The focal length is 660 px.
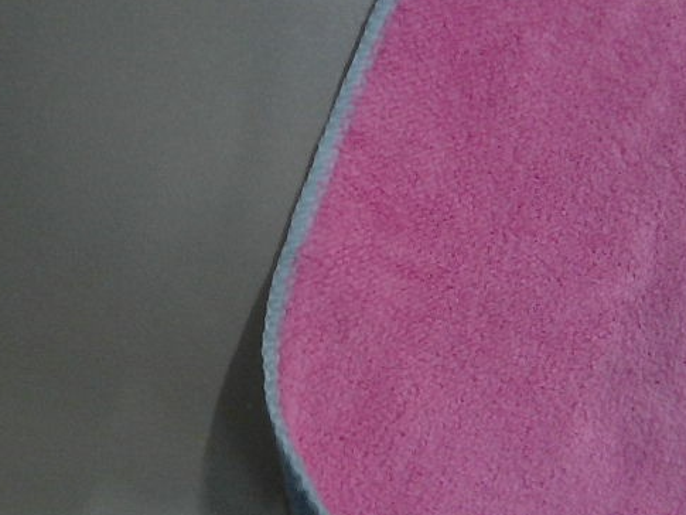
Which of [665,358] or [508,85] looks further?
[665,358]

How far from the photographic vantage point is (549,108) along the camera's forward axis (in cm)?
21.0

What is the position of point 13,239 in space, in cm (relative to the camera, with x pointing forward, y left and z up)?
(15.2, 7.8, 0.4)

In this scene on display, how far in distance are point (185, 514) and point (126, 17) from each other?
127mm

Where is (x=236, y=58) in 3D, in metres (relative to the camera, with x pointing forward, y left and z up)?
(0.172, 0.028, 0.052)

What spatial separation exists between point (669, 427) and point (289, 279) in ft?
0.488

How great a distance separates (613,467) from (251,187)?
0.502 ft

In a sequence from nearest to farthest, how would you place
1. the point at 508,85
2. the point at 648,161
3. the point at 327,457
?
the point at 327,457 < the point at 508,85 < the point at 648,161

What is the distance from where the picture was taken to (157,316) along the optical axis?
16.5 centimetres

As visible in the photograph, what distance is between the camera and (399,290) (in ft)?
0.622

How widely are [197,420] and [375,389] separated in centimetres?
5.0

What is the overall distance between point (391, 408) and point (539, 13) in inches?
5.09

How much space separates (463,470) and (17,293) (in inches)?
5.30

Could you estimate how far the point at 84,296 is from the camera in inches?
6.24

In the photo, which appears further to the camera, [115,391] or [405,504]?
[405,504]

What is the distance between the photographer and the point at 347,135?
7.22 inches

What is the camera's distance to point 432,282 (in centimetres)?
19.4

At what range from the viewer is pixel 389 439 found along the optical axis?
188 mm

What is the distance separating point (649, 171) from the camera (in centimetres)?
22.7

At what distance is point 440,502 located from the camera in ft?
0.643

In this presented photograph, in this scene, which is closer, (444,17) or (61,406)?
(61,406)

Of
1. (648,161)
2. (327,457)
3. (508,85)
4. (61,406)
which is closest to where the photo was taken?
(61,406)

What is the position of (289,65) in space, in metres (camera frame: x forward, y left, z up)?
(0.178, 0.015, 0.052)
